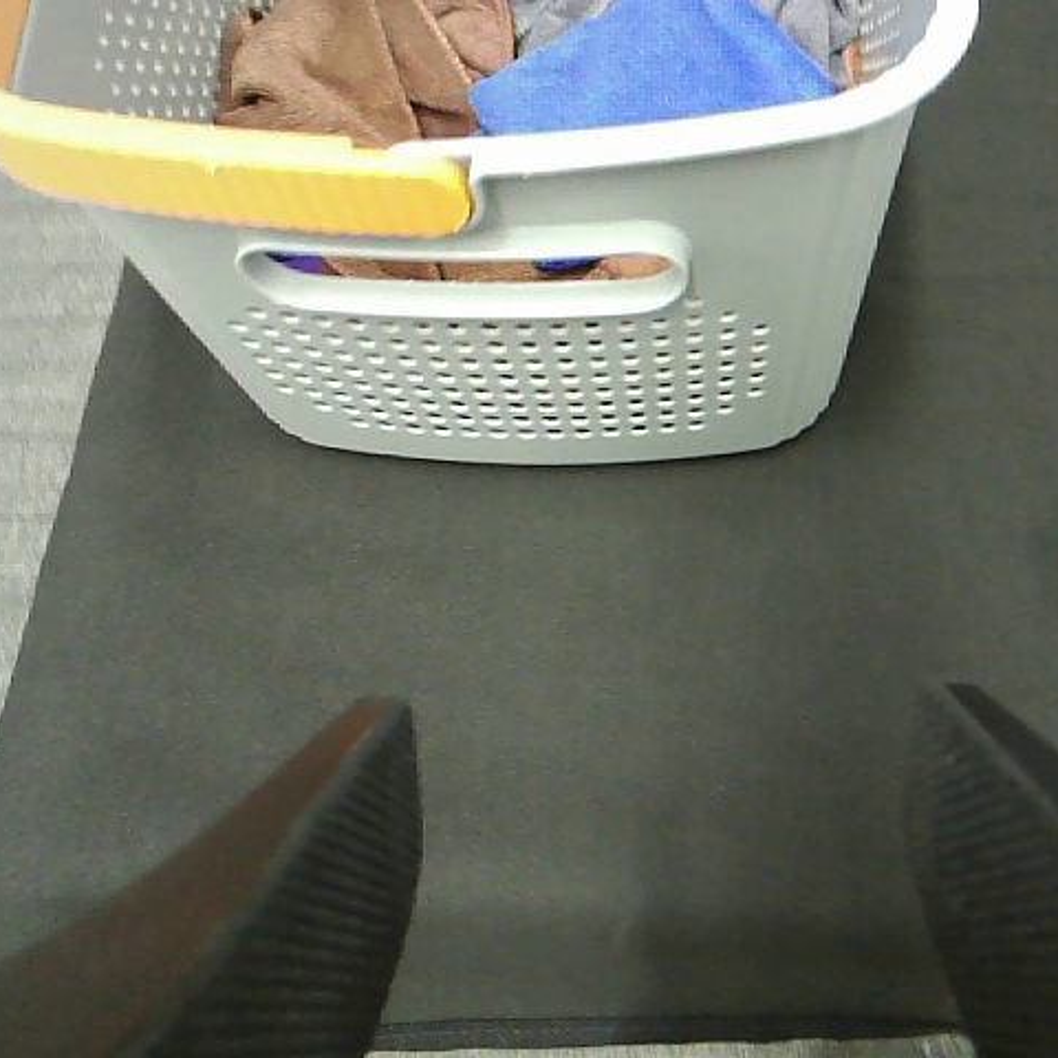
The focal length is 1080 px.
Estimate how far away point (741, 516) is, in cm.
41.0
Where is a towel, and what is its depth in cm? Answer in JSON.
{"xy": [649, 60], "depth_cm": 41.6}
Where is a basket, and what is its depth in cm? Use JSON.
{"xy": [708, 358], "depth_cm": 34.1}
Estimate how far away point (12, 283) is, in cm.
130.8
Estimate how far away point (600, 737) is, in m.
0.378
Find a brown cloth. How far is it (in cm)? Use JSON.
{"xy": [371, 71], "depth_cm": 42.7}
